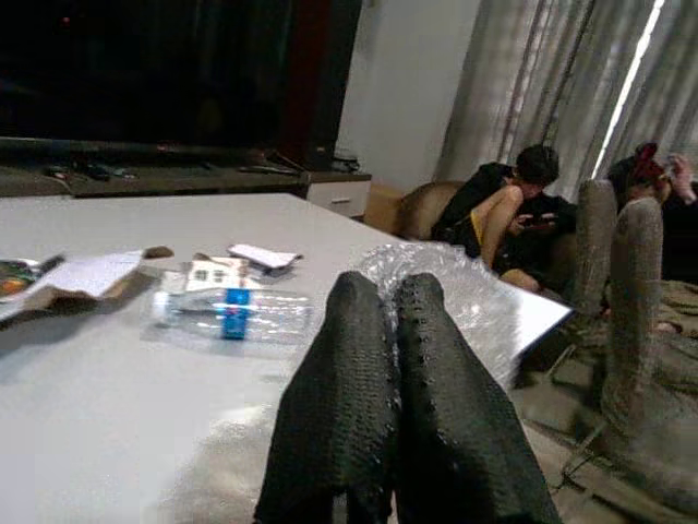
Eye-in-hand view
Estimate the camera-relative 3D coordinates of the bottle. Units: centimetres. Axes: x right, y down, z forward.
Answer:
-7.8, 5.9, 44.1
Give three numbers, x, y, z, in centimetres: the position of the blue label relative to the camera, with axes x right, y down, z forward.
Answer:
-10.7, 5.2, 42.2
